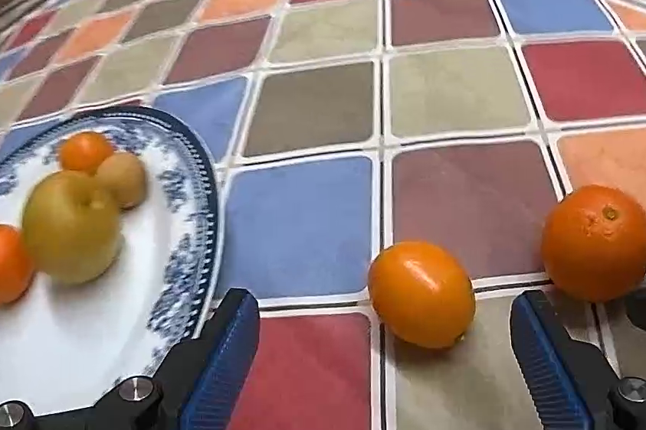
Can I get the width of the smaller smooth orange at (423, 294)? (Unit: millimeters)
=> 30mm
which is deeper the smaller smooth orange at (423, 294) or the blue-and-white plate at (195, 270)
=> the blue-and-white plate
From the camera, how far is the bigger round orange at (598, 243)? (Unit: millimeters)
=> 134mm
